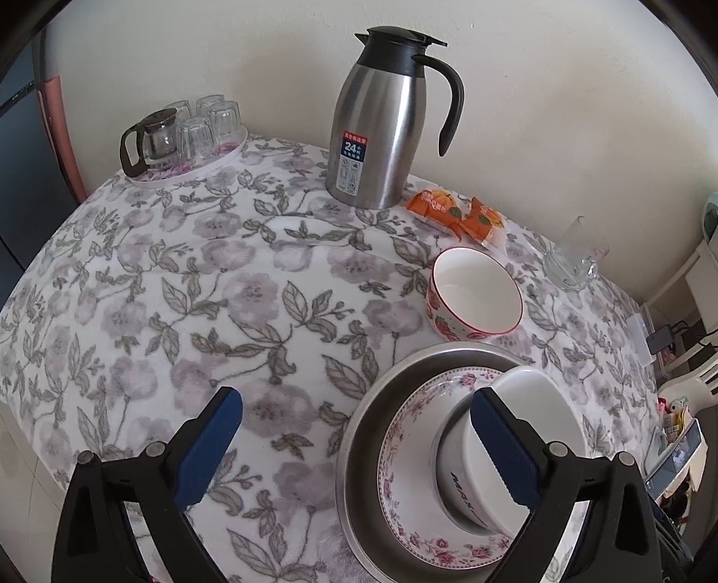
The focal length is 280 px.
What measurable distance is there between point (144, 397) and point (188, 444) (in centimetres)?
22.4

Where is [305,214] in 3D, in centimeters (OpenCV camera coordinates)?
(-7.5, -11.1, 38.7)

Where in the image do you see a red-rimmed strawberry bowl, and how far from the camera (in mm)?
(475, 293), 337 mm

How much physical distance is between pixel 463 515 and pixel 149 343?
0.33 m

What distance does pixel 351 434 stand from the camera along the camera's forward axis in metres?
0.18

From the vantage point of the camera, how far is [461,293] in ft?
1.12

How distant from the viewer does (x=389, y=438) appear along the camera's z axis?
18.8cm

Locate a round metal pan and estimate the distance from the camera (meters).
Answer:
(379, 390), 0.202 meters

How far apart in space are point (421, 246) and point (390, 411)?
231 millimetres

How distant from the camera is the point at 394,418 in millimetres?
193

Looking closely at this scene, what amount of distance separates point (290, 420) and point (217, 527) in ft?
0.42

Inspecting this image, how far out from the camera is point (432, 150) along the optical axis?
0.48 meters

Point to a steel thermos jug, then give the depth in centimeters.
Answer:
(383,118), 30.8 centimeters

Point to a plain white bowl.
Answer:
(549, 416)

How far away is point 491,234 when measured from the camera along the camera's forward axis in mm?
383

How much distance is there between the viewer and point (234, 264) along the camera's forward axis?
0.31 meters

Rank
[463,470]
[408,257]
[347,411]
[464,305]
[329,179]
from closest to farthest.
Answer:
[463,470] < [347,411] < [464,305] < [408,257] < [329,179]

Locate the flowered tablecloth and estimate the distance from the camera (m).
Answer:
(218,293), 0.289 m

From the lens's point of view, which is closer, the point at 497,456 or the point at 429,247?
the point at 497,456

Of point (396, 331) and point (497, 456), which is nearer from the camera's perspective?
point (497, 456)

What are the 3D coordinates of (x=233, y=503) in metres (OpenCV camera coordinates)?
(-0.108, 0.180, 0.174)

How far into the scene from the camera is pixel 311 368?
10.33 inches

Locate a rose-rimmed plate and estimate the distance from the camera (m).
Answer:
(406, 454), 0.203 m
